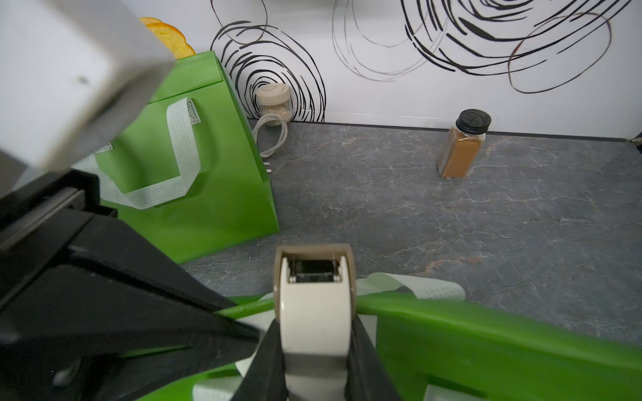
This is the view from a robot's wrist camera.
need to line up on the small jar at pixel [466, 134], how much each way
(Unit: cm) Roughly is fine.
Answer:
23 cm to the right, then 2 cm up
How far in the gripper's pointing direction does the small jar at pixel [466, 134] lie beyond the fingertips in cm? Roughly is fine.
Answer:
28 cm
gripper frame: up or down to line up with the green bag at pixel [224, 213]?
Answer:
Down
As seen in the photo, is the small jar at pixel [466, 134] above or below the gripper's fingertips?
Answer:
Above
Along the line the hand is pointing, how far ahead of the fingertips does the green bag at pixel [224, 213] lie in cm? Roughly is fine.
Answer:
22 cm
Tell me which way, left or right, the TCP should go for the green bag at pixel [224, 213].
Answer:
Left
